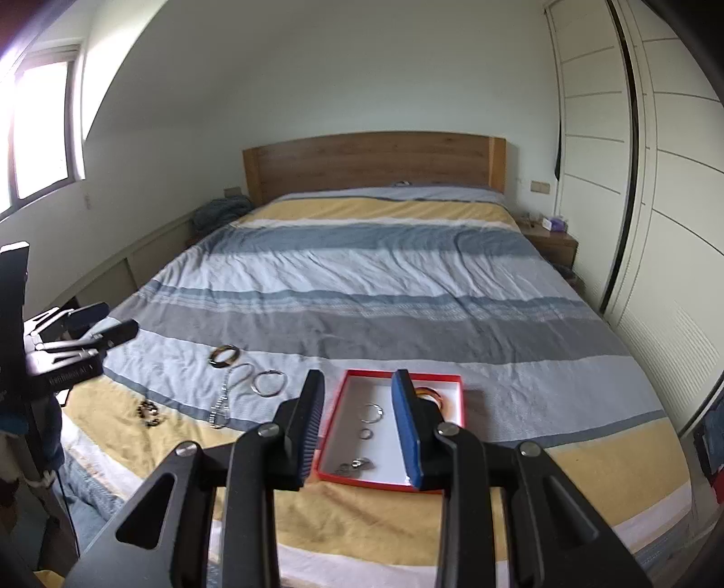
(1) Which of the nightstand at (550, 244) and the red-rimmed white box at (336, 419) is the camera farther from?
Solution: Of the nightstand at (550, 244) and the red-rimmed white box at (336, 419), the camera is farther from the nightstand.
(2) Is point (309, 165) nearer than 2 ft to the camera or not? Reply YES or NO.
Solution: NO
(3) Answer this for the image: the wooden headboard at (371, 163) closer to the camera than point (283, 308)? Reply YES or NO.
Solution: NO
(4) Is point (591, 294) more in the foreground than point (248, 153)? Reply YES or NO.
Solution: YES
(5) From the camera, how far is point (563, 170)?
Solution: Point (563, 170) sits 4.7 ft from the camera.
(6) Point (233, 94) is how far from the camera?
Solution: The range from the camera to point (233, 94) is 4.9 ft.
(7) What's the depth to point (227, 318)?
Solution: Relative to the camera, point (227, 318) sits at a depth of 2.3 ft.
